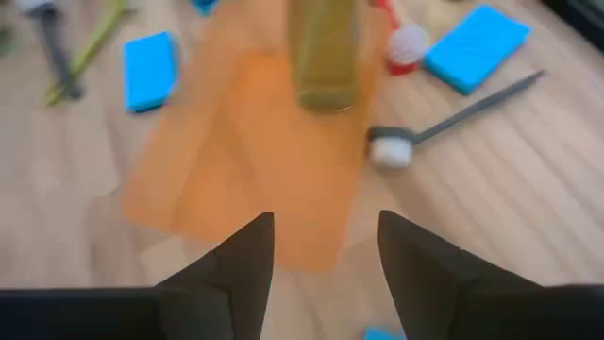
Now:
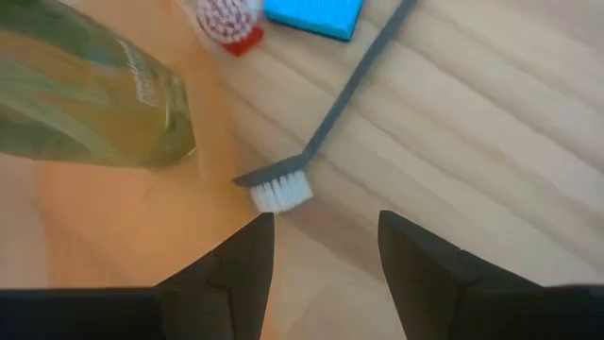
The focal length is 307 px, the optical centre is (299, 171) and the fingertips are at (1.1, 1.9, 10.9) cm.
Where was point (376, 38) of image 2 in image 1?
[481, 99]
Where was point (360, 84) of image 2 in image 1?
[463, 120]
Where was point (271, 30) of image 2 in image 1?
[420, 71]
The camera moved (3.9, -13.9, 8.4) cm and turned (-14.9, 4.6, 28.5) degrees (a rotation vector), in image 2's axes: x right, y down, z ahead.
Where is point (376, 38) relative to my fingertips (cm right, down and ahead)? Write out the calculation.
In image 1: (481, 99)
Lens distortion: small
Corrected for the turn = (481, 99) rotated by (14.9, -4.6, -28.5) degrees = (391, -69)
Disparity in y = -69 - 38 = -107 px
Pixels from centre = -69 - 171 = -240 px
Depth = (focal length · move down - pixels from centre · move ahead) / disparity = (307 · (-13.9) - (-240) · 8.4) / (-107) = (-4267.3 - (-2016)) / (-107) = -2251.3 / (-107) = 21.0 cm
Right of the camera = (x - centre x) · depth / focal length = (376 - 299) · 21.0 / 307 = 5.3 cm
Down from the camera = (y - centre y) · depth / focal length = (38 - 171) · 21.0 / 307 = -9.1 cm
Offset = (right, down, depth) - fingertips = (5.3, -9.1, 21.0) - (1.1, 1.9, 10.9) = (4.2, -11.0, 10.1) cm
Would the fingertips close on that exact spot? no
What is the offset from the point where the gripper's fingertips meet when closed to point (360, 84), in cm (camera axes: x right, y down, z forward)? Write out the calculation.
In image 1: (463, 120)
Lens distortion: small
Corrected for the turn = (463, 120) rotated by (14.9, -4.6, -28.5) degrees = (383, -36)
Disparity in y = -36 - 84 = -120 px
Pixels from centre = -36 - 171 = -207 px
Depth = (focal length · move down - pixels from centre · move ahead) / disparity = (307 · (-13.9) - (-207) · 8.4) / (-120) = (-4267.3 - (-1738.8)) / (-120) = -2528.5 / (-120) = 21.1 cm
Right of the camera ≈ 4.3 cm
Down from the camera ≈ -6.1 cm
Offset = (right, down, depth) - fingertips = (4.3, -6.1, 21.1) - (1.1, 1.9, 10.9) = (3.2, -8.0, 10.2) cm
Would the fingertips close on that exact spot? no
